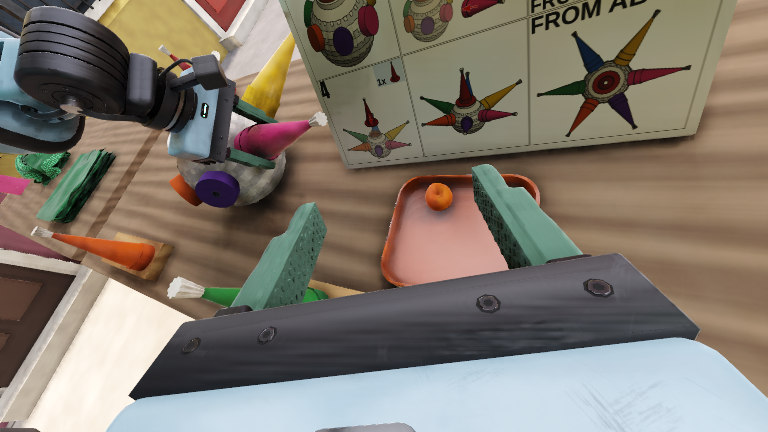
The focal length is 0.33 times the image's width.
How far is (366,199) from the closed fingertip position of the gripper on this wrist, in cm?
28.0

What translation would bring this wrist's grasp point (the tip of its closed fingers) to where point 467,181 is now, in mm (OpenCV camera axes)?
(101, -35, 199)

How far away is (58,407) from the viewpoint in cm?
200.7

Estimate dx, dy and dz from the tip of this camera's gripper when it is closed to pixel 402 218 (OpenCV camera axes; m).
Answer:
(0.020, 0.012, 0.226)

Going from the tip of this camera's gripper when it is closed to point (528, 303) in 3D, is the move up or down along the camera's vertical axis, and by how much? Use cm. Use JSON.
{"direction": "down", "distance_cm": 2.6}

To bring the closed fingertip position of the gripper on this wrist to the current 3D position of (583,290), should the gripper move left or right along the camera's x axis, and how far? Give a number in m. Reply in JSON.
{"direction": "right", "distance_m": 0.033}

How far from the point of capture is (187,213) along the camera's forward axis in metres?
0.67

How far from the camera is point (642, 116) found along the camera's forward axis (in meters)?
0.28

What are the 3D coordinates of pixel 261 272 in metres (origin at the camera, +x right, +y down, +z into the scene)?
(-0.048, 0.022, 0.108)

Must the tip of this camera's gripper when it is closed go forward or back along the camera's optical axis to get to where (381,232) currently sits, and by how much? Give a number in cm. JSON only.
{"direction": "forward", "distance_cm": 24.0}

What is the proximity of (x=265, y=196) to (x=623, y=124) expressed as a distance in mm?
538

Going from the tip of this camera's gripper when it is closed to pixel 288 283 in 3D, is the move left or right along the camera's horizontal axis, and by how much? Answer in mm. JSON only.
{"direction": "left", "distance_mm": 43}

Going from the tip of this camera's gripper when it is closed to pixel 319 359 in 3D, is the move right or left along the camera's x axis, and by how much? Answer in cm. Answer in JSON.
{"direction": "left", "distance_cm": 1.9}

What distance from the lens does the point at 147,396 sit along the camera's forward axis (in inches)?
2.37

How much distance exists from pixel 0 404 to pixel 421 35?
152.44 inches

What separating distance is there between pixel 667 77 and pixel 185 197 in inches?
25.56

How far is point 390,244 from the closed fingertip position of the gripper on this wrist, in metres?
0.21

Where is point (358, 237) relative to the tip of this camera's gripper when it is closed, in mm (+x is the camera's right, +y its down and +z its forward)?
(-43, 40, 255)

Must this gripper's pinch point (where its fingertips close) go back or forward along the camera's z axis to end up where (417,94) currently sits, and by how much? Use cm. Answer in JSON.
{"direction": "forward", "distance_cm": 19.8}

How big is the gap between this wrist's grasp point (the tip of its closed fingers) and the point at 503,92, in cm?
24.3
